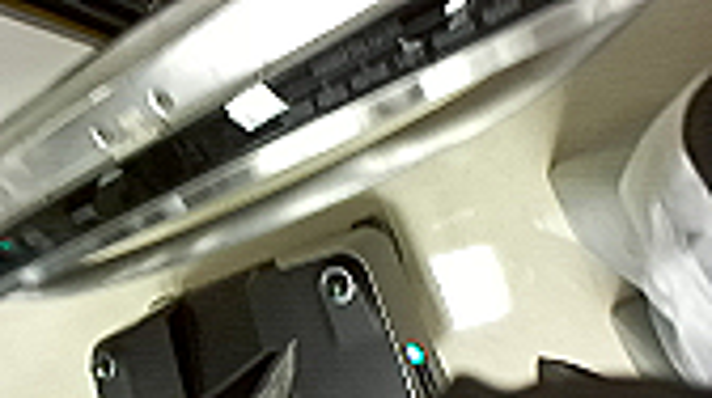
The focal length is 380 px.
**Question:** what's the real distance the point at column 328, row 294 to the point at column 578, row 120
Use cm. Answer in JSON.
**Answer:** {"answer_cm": 56.8}

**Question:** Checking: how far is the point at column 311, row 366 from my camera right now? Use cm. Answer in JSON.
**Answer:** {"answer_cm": 61.0}

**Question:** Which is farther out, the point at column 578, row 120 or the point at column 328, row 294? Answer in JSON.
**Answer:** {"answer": "point at column 578, row 120"}

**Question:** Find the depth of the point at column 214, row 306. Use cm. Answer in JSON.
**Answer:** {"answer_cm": 73.5}

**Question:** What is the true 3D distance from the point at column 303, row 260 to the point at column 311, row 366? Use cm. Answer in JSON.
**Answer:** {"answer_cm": 16.8}

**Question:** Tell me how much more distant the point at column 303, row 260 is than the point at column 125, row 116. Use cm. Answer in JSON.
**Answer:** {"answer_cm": 43.7}

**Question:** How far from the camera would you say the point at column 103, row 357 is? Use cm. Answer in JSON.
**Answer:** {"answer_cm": 75.4}

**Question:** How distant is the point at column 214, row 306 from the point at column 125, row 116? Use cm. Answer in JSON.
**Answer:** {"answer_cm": 62.2}

